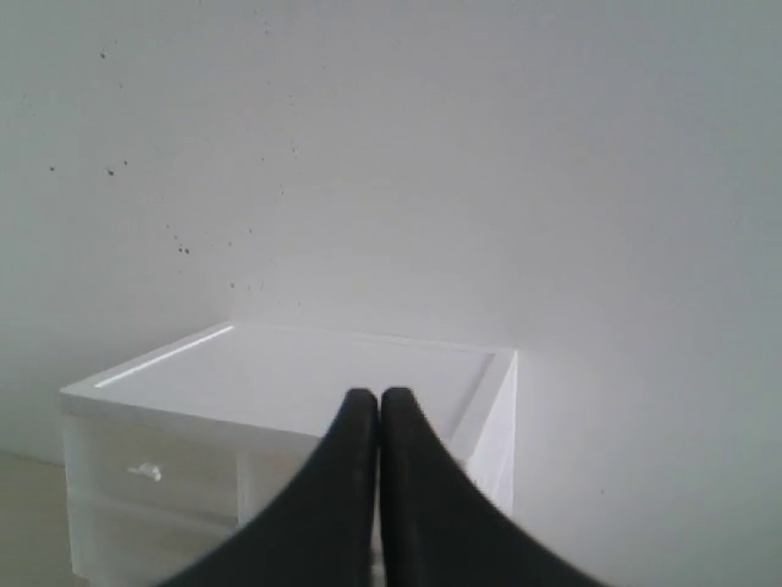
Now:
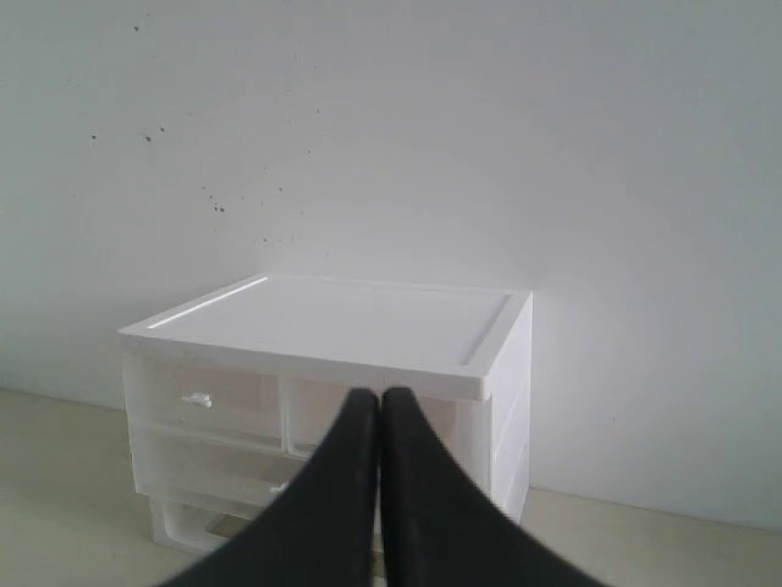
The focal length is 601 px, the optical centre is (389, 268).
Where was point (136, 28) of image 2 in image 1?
[101, 58]
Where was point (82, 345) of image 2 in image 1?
[28, 393]
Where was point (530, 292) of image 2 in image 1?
[515, 351]
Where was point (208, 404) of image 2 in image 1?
[156, 476]
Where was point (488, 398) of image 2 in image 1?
[474, 481]
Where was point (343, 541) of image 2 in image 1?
on the gripper
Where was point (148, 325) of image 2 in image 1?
[95, 383]
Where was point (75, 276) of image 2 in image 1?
[23, 318]
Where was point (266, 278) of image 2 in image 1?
[232, 326]
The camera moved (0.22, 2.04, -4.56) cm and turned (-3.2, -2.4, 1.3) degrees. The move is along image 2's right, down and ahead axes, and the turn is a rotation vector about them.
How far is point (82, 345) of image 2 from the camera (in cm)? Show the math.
In image 1: (28, 393)
Lens distortion: small
Without the rotation = (28, 393) rotated by (3.2, 2.4, -1.3) degrees = (67, 363)
Parallax in y = 363 - 345 = 18 px
Pixels from centre = 363 - 268 = 95 px
Depth = (focal length * move down - pixels from centre * move ahead) / parallax = (601 * 2.04 - 95 * (-4.56)) / 18 = (1226.04 - (-433.2)) / 18 = 1659.24 / 18 = 92.2 cm
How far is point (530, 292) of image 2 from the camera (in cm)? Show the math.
In image 1: (515, 351)
Lens distortion: small
Without the rotation = (515, 351) rotated by (3.2, 2.4, -1.3) degrees = (542, 314)
Parallax in y = 314 - 292 = 22 px
Pixels from centre = 314 - 268 = 46 px
Depth = (focal length * move down - pixels from centre * move ahead) / parallax = (601 * 2.04 - 46 * (-4.56)) / 22 = (1226.04 - (-209.76)) / 22 = 1435.8 / 22 = 65.3 cm
